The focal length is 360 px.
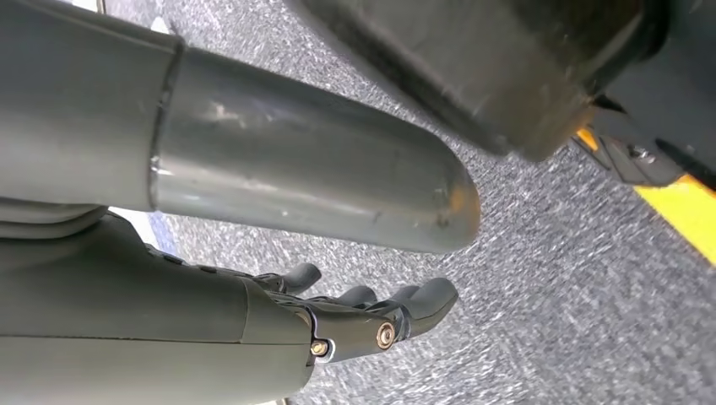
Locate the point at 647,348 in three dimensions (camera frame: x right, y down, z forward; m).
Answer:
(0.378, 0.183, 0.468)

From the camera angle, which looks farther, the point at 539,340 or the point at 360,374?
the point at 360,374

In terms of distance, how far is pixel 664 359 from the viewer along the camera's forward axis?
45.8 centimetres

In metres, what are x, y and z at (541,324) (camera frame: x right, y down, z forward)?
(0.278, 0.177, 0.544)

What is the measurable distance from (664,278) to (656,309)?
0.134 ft

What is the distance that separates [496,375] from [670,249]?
0.307 meters

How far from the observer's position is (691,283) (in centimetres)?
44.2

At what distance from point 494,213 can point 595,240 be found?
0.143 meters

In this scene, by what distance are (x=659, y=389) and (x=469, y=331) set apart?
0.819ft

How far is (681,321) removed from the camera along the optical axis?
17.63 inches

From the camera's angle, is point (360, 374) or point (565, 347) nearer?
point (565, 347)

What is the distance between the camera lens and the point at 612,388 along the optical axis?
49.2cm

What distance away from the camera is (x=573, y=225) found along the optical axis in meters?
0.518

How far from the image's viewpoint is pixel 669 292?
0.454 m

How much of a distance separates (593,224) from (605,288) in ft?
0.288

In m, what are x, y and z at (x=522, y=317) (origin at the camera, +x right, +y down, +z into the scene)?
(0.256, 0.171, 0.560)

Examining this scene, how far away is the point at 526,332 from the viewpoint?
556mm

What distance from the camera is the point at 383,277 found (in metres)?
0.723

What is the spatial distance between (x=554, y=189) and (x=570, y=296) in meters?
0.157

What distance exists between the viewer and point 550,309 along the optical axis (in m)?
0.537

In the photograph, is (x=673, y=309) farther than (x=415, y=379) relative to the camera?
No
